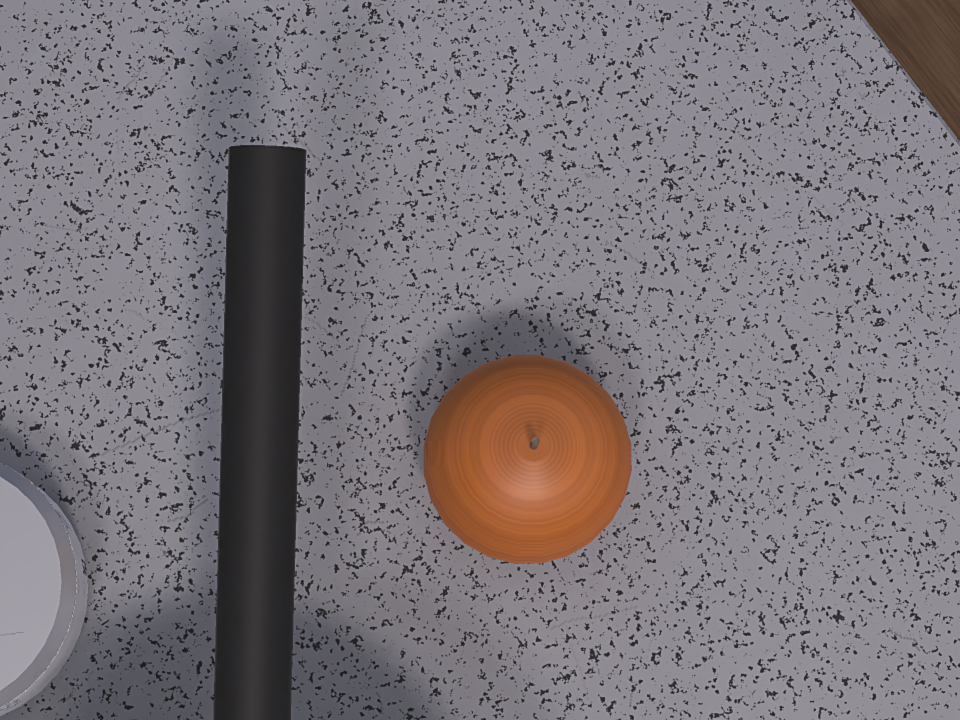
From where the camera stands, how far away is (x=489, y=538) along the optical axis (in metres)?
0.663

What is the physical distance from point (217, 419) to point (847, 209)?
225mm

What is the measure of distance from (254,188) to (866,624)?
257 mm

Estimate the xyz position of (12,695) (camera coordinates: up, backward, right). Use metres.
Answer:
(-0.103, -0.661, -0.144)

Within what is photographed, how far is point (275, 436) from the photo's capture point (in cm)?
60.1

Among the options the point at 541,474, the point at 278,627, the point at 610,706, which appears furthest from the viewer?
the point at 610,706

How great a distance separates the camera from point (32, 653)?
660 mm

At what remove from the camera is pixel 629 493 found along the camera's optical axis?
71.2 centimetres

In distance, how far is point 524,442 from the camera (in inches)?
25.67

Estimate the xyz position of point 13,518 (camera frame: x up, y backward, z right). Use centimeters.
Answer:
(-4.9, -66.8, -14.5)

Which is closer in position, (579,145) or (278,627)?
(278,627)

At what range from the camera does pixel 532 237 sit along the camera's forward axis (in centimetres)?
72.6

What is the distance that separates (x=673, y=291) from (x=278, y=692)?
20.8 cm

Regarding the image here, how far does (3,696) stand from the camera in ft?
2.164

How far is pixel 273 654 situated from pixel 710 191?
23.5 cm

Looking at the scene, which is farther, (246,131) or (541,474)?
(246,131)

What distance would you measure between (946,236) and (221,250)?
246 millimetres

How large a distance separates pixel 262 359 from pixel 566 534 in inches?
4.70

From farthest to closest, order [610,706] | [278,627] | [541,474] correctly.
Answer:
[610,706] → [541,474] → [278,627]

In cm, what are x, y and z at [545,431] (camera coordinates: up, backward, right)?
(-2.2, -65.3, 2.0)

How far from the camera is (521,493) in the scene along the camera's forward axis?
0.652m

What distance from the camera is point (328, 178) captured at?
72.7cm
